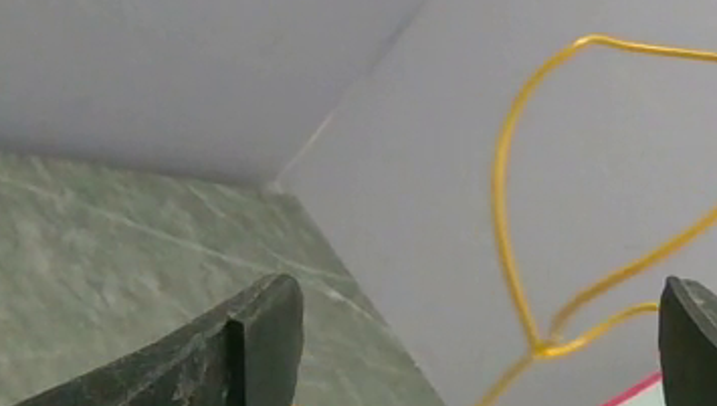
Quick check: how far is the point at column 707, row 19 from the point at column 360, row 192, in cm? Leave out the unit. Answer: 35.9
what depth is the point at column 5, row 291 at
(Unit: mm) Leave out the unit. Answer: 562
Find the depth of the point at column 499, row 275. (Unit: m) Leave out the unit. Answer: 0.738
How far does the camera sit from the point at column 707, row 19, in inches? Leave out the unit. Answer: 25.4
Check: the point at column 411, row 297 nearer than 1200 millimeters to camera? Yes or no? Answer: yes
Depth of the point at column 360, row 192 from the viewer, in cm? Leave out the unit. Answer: 84.5
